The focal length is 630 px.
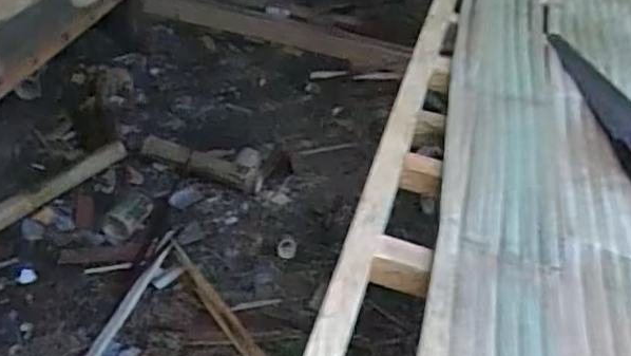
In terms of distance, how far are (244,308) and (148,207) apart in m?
0.42

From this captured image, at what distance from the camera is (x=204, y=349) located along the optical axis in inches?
60.60

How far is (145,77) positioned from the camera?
2.36m

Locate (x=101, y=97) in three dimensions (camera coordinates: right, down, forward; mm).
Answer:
(-744, -279, 2148)

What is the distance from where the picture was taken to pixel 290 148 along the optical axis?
222.1cm

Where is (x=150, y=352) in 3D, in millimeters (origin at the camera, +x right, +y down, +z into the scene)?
(-401, 422, 1512)

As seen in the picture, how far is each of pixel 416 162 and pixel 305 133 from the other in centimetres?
140.9

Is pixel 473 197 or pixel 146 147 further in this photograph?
pixel 146 147

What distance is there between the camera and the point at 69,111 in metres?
2.16

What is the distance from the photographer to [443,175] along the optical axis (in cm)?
89.7

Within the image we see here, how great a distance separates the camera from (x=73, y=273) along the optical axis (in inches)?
65.34

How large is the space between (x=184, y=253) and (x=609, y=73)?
1.12 m

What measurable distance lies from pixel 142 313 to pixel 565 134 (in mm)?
1065

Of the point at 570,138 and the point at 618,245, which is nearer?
the point at 618,245

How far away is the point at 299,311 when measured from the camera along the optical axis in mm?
1654

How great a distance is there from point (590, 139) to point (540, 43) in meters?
0.32

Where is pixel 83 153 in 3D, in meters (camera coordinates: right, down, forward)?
(-0.762, -0.080, 2.028)

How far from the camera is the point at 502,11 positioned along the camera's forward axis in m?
1.33

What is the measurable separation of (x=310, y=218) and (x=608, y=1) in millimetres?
993

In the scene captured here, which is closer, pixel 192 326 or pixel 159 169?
pixel 192 326

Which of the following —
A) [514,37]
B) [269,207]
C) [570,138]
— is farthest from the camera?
[269,207]

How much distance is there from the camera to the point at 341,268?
743 mm

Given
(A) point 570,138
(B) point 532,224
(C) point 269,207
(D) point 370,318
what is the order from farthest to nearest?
(C) point 269,207
(D) point 370,318
(A) point 570,138
(B) point 532,224
